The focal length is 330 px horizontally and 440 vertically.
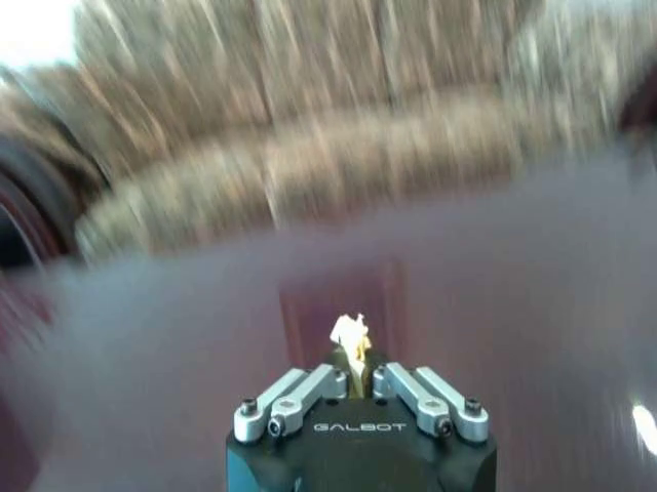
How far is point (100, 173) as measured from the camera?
1.010 m

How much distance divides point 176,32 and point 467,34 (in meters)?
1.240

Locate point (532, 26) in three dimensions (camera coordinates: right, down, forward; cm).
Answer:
(86.4, -72.6, 143.1)

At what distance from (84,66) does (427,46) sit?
4.268ft

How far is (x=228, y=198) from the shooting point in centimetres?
95.5

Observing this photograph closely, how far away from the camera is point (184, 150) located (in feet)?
4.211

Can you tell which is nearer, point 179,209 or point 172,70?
point 179,209

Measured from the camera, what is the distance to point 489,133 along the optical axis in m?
1.035

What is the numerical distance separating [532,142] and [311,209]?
69.0 centimetres

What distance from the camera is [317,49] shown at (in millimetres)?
1437

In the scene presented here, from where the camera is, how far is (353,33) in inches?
57.00

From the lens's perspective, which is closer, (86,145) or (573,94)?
(86,145)

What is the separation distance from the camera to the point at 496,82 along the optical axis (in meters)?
1.532

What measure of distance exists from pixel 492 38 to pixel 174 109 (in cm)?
141.1

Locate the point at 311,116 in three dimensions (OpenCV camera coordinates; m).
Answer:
(-0.090, -0.446, 1.476)

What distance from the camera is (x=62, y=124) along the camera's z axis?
99.5cm
